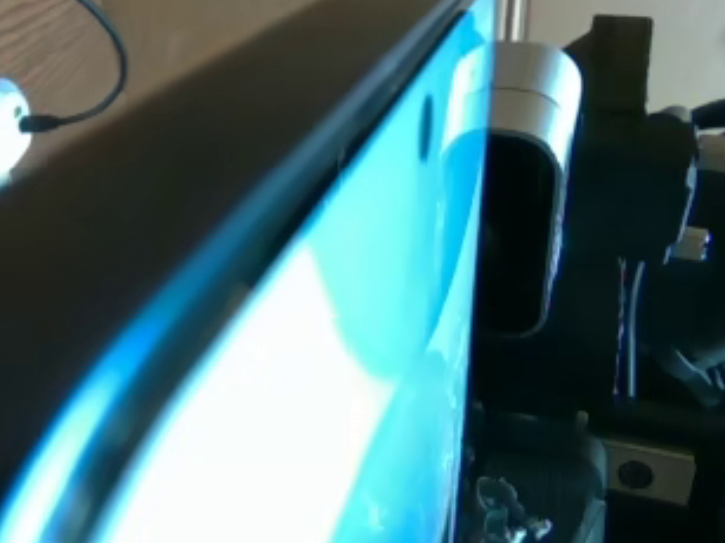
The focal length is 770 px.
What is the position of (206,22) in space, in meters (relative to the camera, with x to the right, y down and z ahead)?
(-0.165, -0.264, 0.818)

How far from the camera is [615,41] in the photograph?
12.0 cm

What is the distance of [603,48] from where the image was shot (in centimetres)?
11.9

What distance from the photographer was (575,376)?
146 mm

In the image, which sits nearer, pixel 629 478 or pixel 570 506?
pixel 570 506

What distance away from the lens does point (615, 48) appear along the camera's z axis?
11.9cm

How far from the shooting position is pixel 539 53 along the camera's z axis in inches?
4.36

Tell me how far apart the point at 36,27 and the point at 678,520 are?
0.653m

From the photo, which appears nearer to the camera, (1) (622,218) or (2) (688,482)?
(1) (622,218)

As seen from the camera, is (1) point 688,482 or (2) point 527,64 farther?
(1) point 688,482

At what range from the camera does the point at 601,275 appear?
12.8 centimetres

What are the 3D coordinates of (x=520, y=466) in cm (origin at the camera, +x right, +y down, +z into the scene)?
(2.6, 3.2, 12.7)

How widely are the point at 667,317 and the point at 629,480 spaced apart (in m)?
0.060

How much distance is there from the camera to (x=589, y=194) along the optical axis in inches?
4.55

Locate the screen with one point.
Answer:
(301, 409)

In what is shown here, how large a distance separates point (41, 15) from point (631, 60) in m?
0.653

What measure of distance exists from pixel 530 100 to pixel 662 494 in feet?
0.270

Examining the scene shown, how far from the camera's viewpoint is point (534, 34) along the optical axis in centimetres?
83.1
